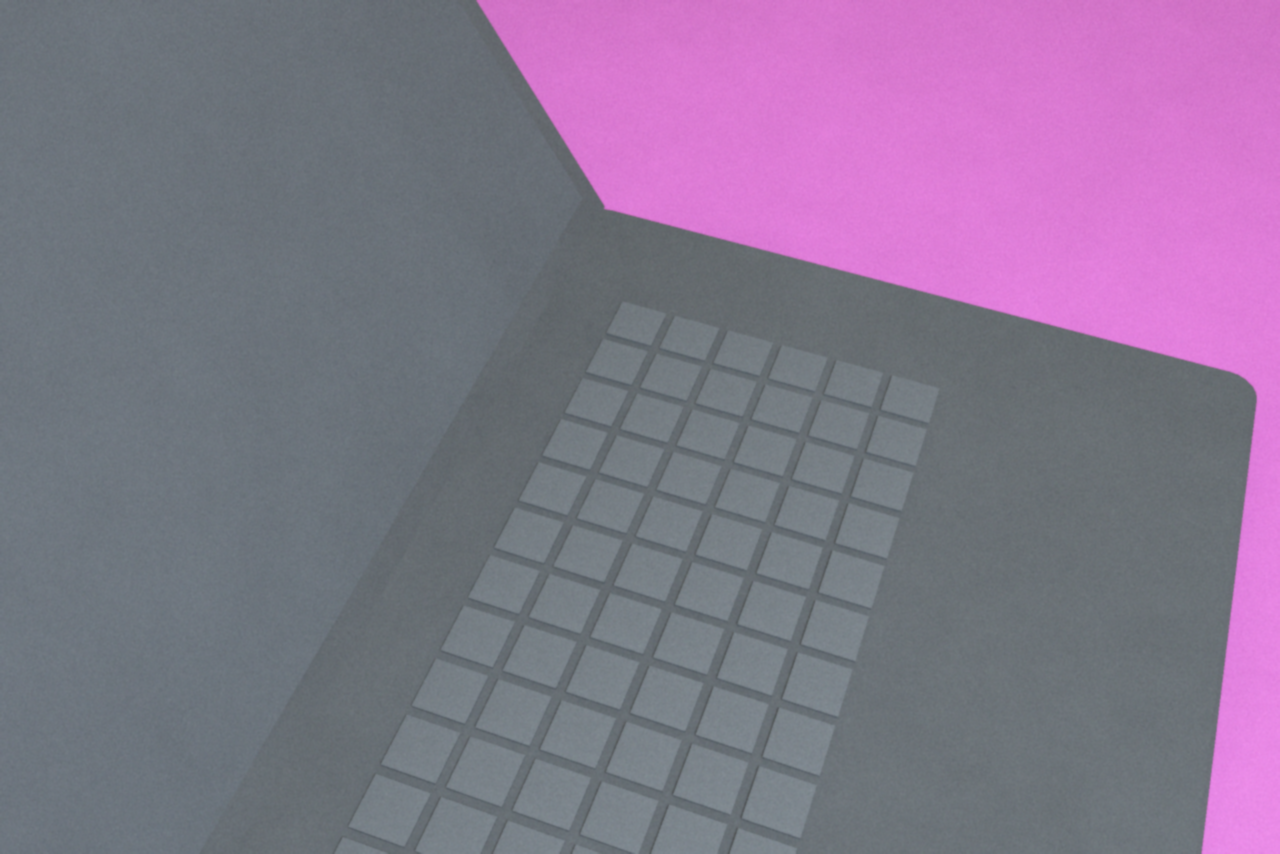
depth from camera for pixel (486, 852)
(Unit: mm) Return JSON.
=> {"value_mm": 387}
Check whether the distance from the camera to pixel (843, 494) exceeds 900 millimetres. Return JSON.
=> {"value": false}
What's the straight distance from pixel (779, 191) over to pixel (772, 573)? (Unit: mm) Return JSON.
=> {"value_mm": 187}
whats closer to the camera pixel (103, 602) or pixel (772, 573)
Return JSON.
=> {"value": "pixel (103, 602)"}
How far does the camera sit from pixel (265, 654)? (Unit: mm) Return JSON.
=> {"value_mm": 400}
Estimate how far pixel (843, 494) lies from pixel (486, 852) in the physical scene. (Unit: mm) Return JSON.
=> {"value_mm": 157}
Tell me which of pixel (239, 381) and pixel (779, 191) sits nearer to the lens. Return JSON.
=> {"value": "pixel (239, 381)"}
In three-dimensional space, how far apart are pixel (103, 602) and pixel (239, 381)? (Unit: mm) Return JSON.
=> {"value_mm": 71}
